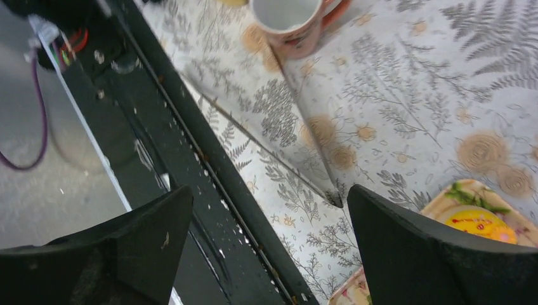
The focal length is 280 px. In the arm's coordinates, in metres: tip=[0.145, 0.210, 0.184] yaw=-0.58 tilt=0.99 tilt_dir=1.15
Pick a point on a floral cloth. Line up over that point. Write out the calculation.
Floral cloth: at (398, 114)
Spot straight below the gripper: (307, 184)
Error right in the image ≈ 0.102 m
Error up in the image ≈ 0.076 m
Image right, in the arm's axes = (cos(yaw), sin(yaw)) = (cos(-0.58), sin(-0.58)) = (0.836, -0.548)
Image up, in the arm's axes = (-sin(yaw), cos(yaw)) = (0.548, 0.836)
Move = error right · image right + error up · image up = 0.102 · (0.836, -0.548) + 0.076 · (0.548, 0.836) = (0.127, 0.008) m
Goal = tip + move = (0.145, 0.210) + (0.127, 0.008) = (0.272, 0.218) m
Distance to move = √(0.127² + 0.008²) = 0.127 m
Already lined up (within 0.02 m)? 0.127 ≥ 0.02, so no
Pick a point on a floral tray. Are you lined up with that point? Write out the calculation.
Floral tray: at (467, 192)
Spot straight below the gripper: (307, 184)
Error right in the image ≈ 0.163 m
Error up in the image ≈ -0.009 m
Image right, in the arm's axes = (cos(yaw), sin(yaw)) = (cos(-0.58), sin(-0.58)) = (0.836, -0.548)
Image up, in the arm's axes = (-sin(yaw), cos(yaw)) = (0.548, 0.836)
Move = error right · image right + error up · image up = 0.163 · (0.836, -0.548) + (-0.009) · (0.548, 0.836) = (0.131, -0.097) m
Goal = tip + move = (0.145, 0.210) + (0.131, -0.097) = (0.276, 0.113) m
Distance to move = √(0.131² + (-0.097)²) = 0.163 m
Lined up (within 0.02 m)? 0.163 ≥ 0.02, so no
